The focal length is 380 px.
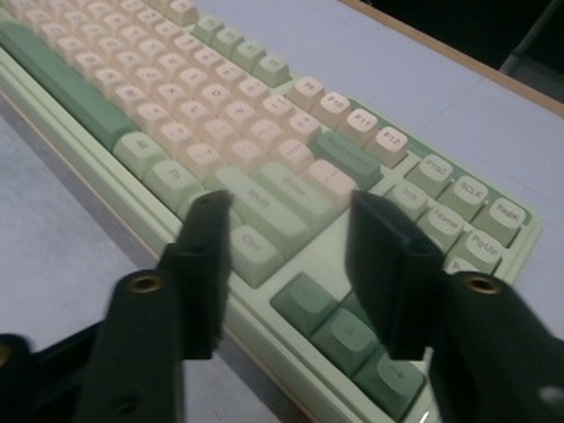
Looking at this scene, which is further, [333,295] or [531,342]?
[333,295]

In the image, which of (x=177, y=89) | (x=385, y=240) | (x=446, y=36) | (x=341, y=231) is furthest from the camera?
(x=446, y=36)

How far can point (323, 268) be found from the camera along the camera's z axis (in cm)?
15.6

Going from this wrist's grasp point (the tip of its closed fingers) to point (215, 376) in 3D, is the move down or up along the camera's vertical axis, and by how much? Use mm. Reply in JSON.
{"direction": "down", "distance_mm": 55}

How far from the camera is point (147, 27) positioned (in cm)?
23.9

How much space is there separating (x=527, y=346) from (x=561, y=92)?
1724 mm

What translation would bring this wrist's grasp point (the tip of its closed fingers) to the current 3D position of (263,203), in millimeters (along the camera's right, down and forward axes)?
(-10, -10, 50)

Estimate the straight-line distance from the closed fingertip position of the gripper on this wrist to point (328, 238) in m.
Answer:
0.056

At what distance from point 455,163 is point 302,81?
0.098 metres

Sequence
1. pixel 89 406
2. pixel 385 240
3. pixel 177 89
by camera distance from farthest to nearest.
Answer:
pixel 177 89 > pixel 385 240 > pixel 89 406

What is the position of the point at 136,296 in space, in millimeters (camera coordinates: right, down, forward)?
(-26, 15, 67)

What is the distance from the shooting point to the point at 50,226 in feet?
0.535

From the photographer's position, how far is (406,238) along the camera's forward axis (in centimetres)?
7.9

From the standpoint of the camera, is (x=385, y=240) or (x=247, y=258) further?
(x=247, y=258)

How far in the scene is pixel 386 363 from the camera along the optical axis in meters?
0.128

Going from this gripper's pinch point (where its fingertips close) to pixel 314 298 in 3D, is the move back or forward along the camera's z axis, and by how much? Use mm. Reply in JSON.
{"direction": "forward", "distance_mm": 26}

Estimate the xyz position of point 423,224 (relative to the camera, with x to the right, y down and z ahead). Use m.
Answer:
(0.064, 0.006, 0.177)

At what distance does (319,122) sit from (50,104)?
141 mm

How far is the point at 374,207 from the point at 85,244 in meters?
0.128

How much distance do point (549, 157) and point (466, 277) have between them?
0.302 meters

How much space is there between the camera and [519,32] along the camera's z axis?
1.412 metres

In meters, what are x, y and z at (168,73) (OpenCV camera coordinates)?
(-0.065, -0.079, 0.215)

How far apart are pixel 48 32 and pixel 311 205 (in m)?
0.184

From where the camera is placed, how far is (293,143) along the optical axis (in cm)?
19.3

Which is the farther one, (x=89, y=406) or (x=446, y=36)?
(x=446, y=36)

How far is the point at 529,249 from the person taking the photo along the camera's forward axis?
0.616 ft

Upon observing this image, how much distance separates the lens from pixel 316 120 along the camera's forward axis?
0.204 m
